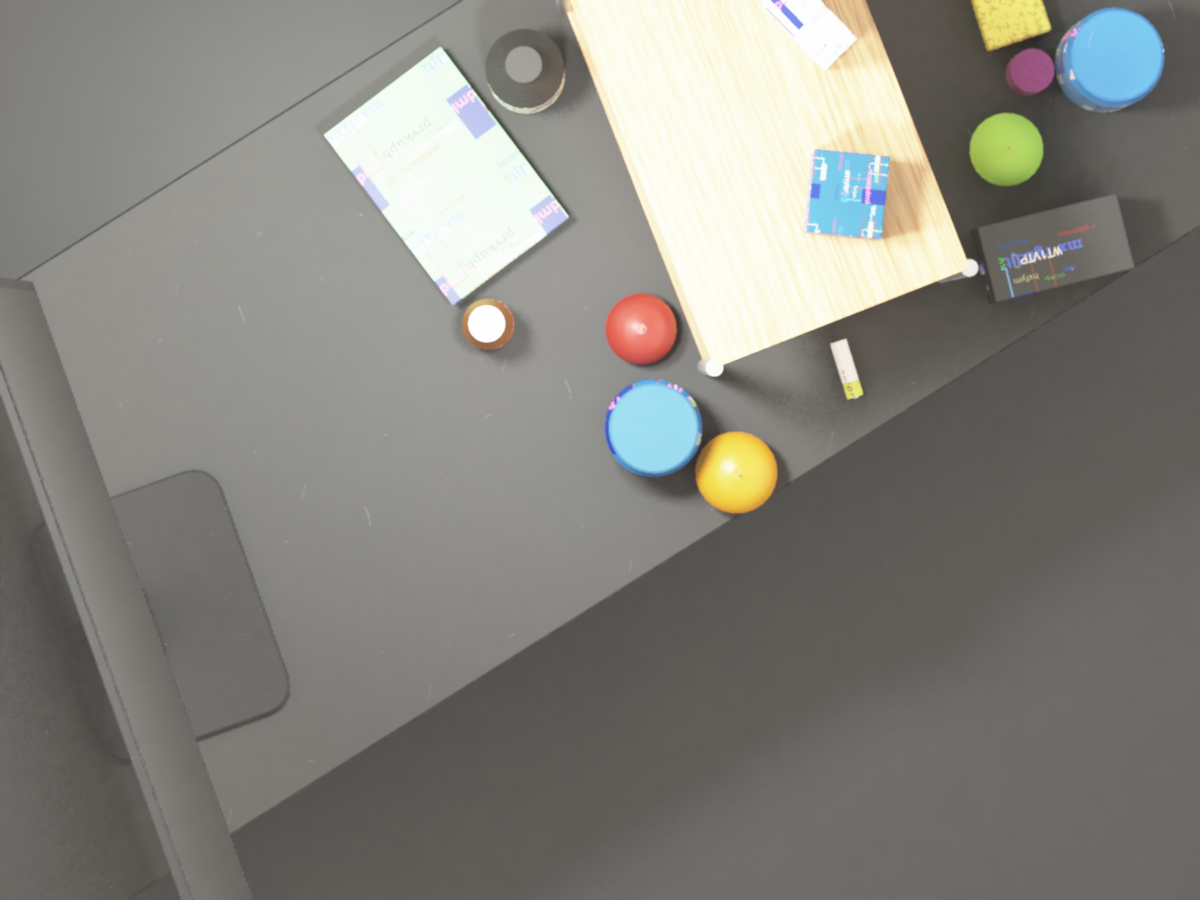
The distance between the lens and the jar located at (1109, 60) is 3.58 m.
The distance between the lens and the bottle located at (525, 71) is 3.53 m.
The distance between the lens and the box located at (846, 194) is 3.35 m.
The distance between the lens and the point at (493, 418) is 3.69 m.
The distance between the lens and the point at (287, 97) is 4.36 m.
The distance between the lens and the point at (717, 190) is 3.40 m.
From where the picture was taken, the point at (66, 54) is about 4.36 m away.
From where the picture was taken, the point at (770, 265) is about 3.40 m away.
